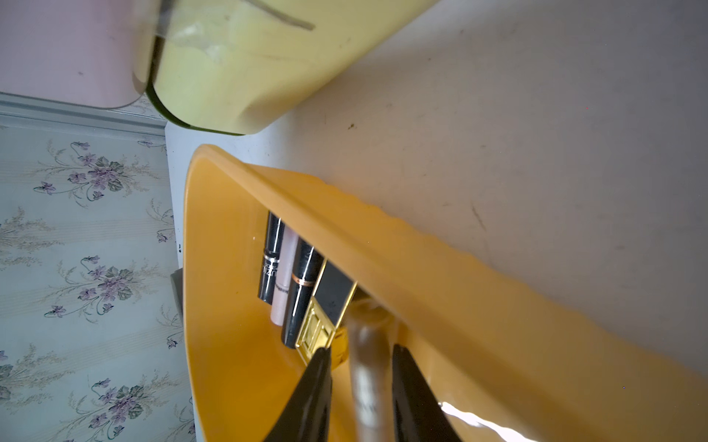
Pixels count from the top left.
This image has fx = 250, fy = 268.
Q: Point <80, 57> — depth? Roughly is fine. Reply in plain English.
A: In this image, the depth of point <80, 57> is roughly 9 cm.
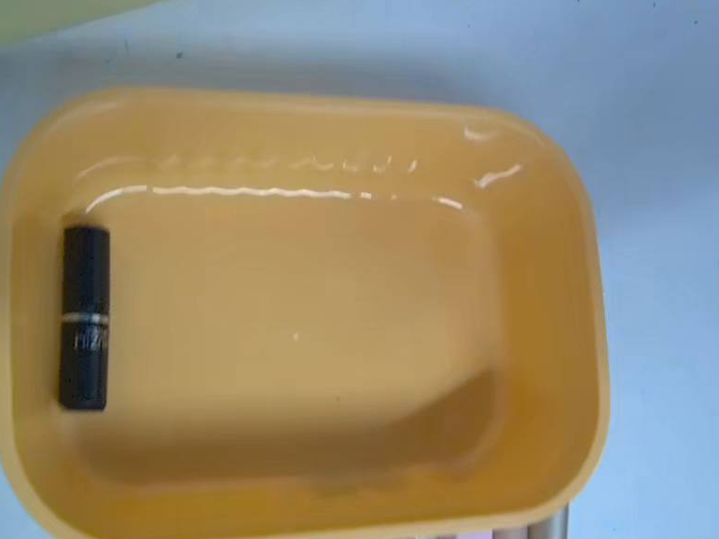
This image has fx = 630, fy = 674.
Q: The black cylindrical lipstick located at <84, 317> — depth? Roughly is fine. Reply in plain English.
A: In this image, the depth of the black cylindrical lipstick located at <84, 317> is roughly 25 cm.
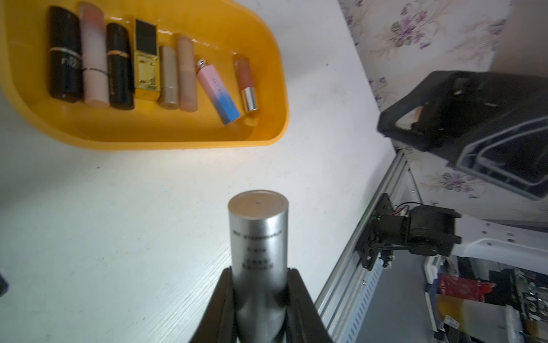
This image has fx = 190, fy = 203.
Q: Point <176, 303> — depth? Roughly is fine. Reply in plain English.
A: In this image, the depth of point <176, 303> is roughly 21 cm.
